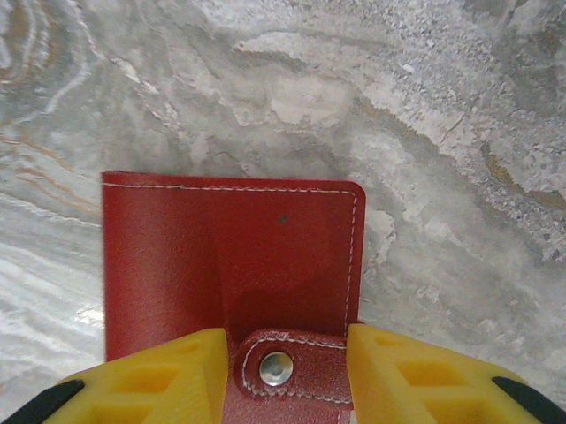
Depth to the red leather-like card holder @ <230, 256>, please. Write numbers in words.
Ten centimetres.
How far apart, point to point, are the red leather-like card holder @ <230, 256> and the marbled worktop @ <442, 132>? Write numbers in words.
Seven centimetres.
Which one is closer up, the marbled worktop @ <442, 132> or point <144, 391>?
Point <144, 391>.
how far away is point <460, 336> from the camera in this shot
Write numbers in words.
Eleven centimetres.
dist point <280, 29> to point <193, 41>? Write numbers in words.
Three centimetres.
